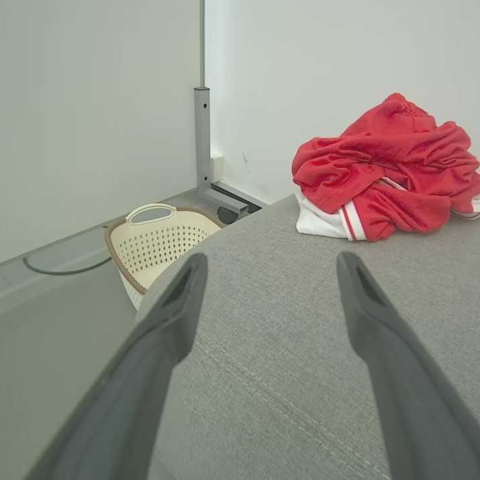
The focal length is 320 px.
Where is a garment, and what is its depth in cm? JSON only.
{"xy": [388, 175], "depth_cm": 36.2}
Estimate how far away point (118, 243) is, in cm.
70.7
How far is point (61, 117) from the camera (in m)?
0.645
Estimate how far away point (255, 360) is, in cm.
24.9
